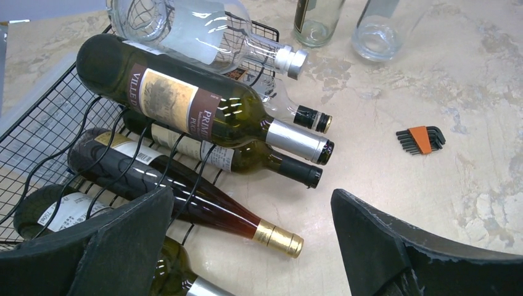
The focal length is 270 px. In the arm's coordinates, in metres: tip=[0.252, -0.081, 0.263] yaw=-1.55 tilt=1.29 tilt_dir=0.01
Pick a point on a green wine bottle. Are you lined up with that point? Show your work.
Green wine bottle: at (177, 282)
Spot straight below the gripper: (252, 239)
Error right in the picture ≈ -0.084 m
Error up in the picture ≈ -0.048 m
Picture right, in the arm's axes = (cos(yaw), sin(yaw)) = (cos(-1.55), sin(-1.55)) = (0.021, -1.000)
Picture up, in the arm's axes = (-sin(yaw), cos(yaw)) = (1.000, 0.021)
Move = error right × picture right + error up × picture up = -0.084 × (0.021, -1.000) + (-0.048) × (1.000, 0.021) = (-0.050, 0.083) m
Goal = tip + move = (0.252, -0.081) + (-0.050, 0.083) = (0.202, 0.002) m
Distance to move = √((-0.050)² + 0.083²) = 0.097 m
Lined up (within 0.02 m)? 0.097 ≥ 0.02, so no
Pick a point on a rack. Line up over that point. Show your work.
Rack: at (70, 111)
Spot straight below the gripper: (252, 239)
Error right in the picture ≈ -0.289 m
Error up in the picture ≈ 0.189 m
Picture right, in the arm's axes = (cos(yaw), sin(yaw)) = (cos(-1.55), sin(-1.55)) = (0.021, -1.000)
Picture up, in the arm's axes = (-sin(yaw), cos(yaw)) = (1.000, 0.021)
Move = error right × picture right + error up × picture up = -0.289 × (0.021, -1.000) + 0.189 × (1.000, 0.021) = (0.183, 0.293) m
Goal = tip + move = (0.252, -0.081) + (0.183, 0.293) = (0.435, 0.212) m
Distance to move = √(0.183² + 0.293²) = 0.345 m
Lined up before the move (within 0.02 m)? 0.345 ≥ 0.02, so no
